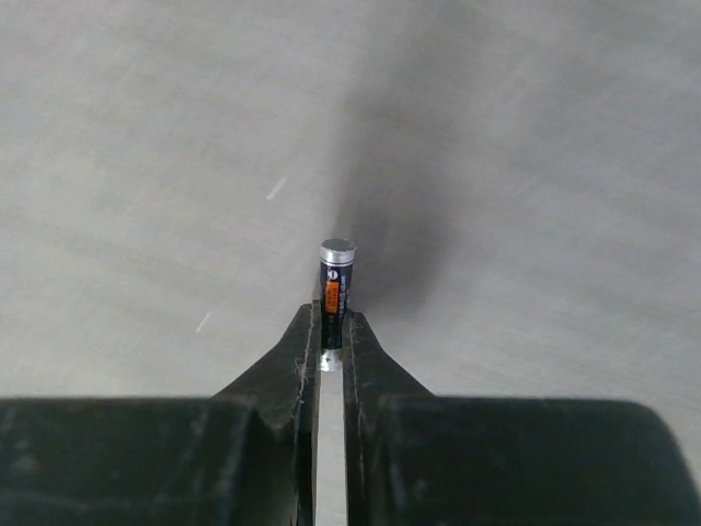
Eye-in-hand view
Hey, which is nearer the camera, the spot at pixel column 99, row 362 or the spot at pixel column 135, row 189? the spot at pixel column 135, row 189
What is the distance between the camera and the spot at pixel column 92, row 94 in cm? about 14.1 cm
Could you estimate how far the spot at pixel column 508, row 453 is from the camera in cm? about 3.2 cm
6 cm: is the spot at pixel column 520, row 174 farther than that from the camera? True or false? true
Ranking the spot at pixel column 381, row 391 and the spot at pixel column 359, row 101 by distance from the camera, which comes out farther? the spot at pixel column 359, row 101
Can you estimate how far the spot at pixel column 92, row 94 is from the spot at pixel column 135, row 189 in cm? about 3.0 cm
